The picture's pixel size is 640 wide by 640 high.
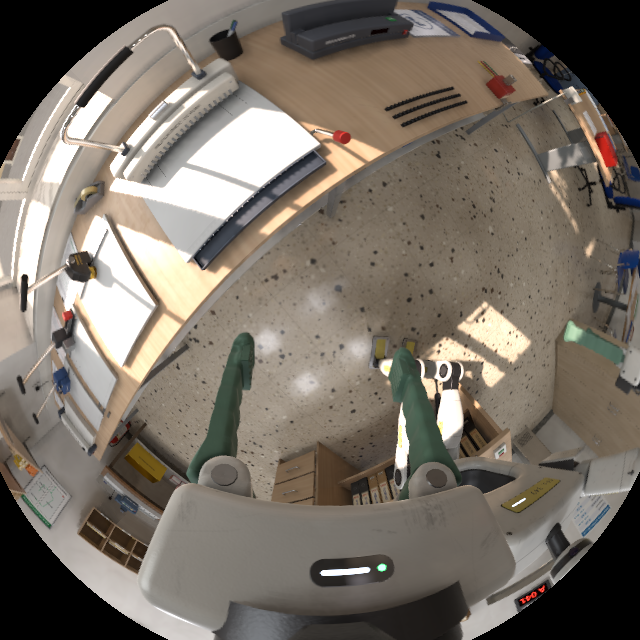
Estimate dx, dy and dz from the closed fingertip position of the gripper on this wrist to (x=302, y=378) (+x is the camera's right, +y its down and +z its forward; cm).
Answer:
(-12.0, 35.7, 120.5)

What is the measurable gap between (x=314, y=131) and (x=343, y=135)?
0.331ft

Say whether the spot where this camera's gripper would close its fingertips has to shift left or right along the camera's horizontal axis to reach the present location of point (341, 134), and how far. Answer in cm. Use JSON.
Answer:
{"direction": "right", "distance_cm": 3.2}

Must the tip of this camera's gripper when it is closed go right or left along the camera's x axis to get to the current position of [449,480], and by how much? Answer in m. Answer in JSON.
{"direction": "right", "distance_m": 0.045}

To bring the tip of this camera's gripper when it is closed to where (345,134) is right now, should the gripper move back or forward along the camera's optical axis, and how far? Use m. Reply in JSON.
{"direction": "forward", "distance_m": 0.085}

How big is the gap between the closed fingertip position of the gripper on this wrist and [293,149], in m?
0.404

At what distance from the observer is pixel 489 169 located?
924 millimetres

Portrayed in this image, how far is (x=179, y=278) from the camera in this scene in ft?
1.382

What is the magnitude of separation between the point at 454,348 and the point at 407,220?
3.077 feet

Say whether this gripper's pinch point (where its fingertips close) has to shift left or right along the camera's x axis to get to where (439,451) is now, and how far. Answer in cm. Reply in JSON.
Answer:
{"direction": "right", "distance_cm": 4.9}

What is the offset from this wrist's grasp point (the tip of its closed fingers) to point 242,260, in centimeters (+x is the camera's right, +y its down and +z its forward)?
(-16.6, -15.6, 24.1)

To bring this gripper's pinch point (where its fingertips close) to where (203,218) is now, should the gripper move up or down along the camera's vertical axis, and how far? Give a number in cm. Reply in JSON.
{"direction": "up", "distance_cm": 24.4}

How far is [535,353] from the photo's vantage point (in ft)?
4.415

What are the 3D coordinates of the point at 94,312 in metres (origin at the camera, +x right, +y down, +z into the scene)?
(-0.754, -0.025, 0.425)

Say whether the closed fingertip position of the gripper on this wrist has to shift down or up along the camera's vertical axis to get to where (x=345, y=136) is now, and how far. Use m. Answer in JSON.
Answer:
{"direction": "up", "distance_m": 0.338}

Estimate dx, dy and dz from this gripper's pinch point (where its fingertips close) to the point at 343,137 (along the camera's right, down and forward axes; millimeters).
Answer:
(36, -336, 89)

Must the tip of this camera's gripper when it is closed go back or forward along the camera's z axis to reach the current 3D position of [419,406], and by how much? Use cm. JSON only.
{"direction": "back", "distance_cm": 7.0}

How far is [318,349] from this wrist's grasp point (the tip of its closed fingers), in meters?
1.153

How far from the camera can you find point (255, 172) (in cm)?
34.1
